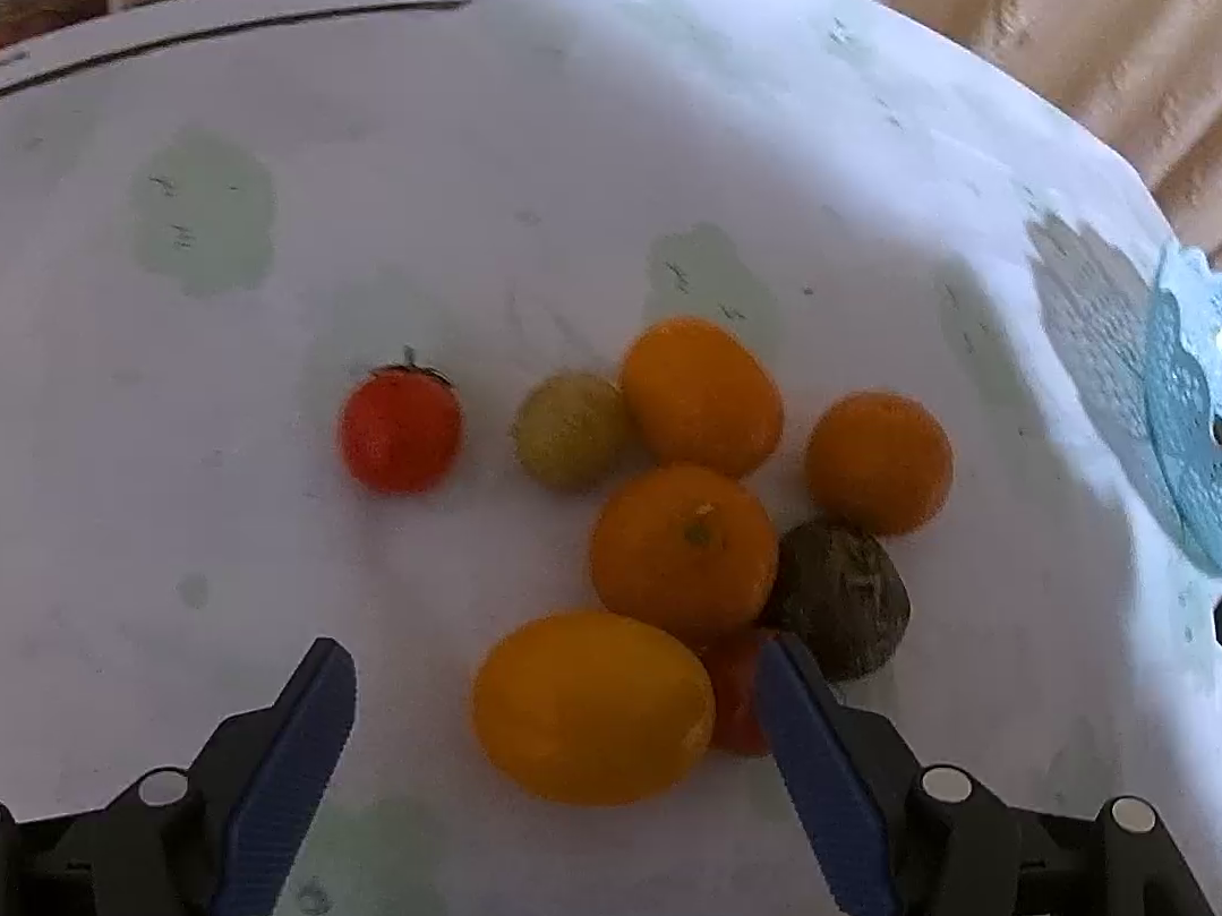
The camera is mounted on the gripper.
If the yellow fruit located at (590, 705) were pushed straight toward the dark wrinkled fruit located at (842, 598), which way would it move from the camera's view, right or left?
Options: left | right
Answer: right
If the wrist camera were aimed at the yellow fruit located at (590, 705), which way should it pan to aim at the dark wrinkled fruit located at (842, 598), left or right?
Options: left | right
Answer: right
